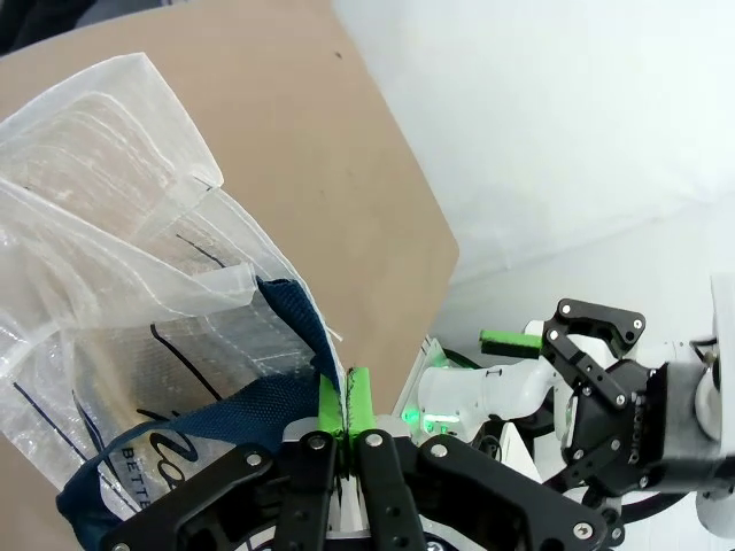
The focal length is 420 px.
the surface at <652, 177> distance from lens: 41.2 in
distance the surface at <496, 169> to the surface at <12, 278>: 49.8 in
the surface at <496, 169> range from camera: 48.8 in
deeper object, the surface at <416, 266> vs the surface at <12, 278>: the surface at <416, 266>
viewer distance to the surface at <365, 103>: 25.6 in
the surface at <696, 290> distance from viewpoint: 42.8 in
the surface at <44, 513> distance to camera: 7.9 in
dist the surface at <44, 513> to the surface at <416, 266>: 23.5 in
